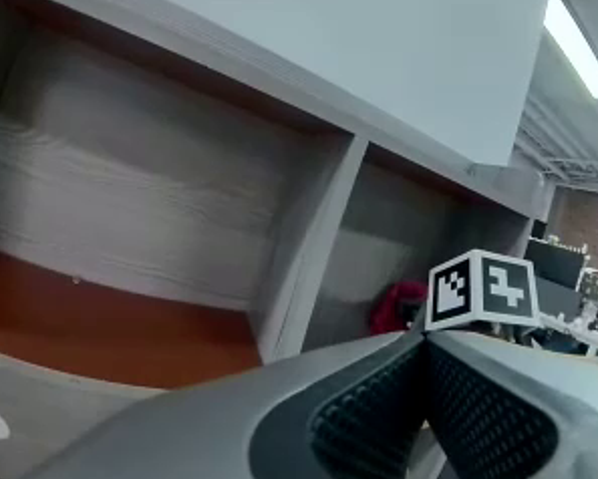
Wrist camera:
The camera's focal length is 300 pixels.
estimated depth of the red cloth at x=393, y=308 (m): 0.40
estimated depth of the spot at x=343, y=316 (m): 0.41
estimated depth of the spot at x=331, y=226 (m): 0.22
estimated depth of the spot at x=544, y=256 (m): 1.94
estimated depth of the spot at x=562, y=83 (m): 1.89
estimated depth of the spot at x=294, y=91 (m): 0.19
